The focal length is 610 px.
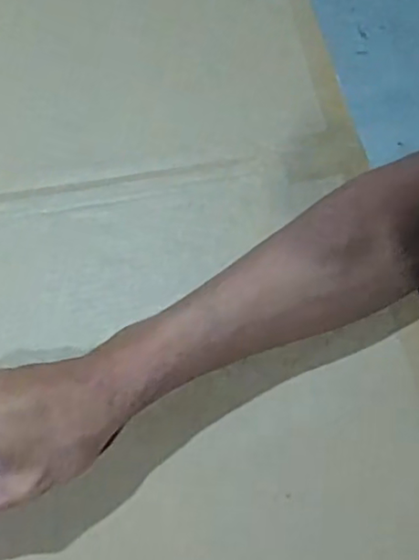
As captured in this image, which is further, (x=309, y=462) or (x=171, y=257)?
(x=171, y=257)

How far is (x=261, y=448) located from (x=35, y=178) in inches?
10.50

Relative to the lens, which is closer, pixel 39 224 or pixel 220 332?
pixel 220 332

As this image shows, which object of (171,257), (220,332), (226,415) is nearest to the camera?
(220,332)

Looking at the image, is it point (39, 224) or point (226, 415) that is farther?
point (39, 224)

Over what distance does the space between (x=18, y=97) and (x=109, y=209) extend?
14.0 centimetres

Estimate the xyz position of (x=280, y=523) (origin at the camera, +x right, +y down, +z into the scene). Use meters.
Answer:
(0.043, 0.142, 0.377)

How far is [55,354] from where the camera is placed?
42.4cm

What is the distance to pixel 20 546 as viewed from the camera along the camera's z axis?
37.6 centimetres

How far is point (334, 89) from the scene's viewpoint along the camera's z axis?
1.698 ft

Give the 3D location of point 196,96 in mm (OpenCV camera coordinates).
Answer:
(-11, -160, 522)

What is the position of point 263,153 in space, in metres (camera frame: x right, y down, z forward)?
(0.044, -0.104, 0.488)

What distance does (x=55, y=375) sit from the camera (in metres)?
0.352

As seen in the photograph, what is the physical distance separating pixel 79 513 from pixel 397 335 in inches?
8.87

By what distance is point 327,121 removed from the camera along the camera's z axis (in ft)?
1.635

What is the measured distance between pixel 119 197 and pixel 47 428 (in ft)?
0.643

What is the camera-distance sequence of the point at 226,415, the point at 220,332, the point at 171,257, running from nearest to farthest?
the point at 220,332 < the point at 226,415 < the point at 171,257

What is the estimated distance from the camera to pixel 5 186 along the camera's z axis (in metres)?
0.484

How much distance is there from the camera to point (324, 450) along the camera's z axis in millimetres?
391

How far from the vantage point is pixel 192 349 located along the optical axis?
362mm

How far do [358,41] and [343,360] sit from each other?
1.315m

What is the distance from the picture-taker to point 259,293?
370 millimetres

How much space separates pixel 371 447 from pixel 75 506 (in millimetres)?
180
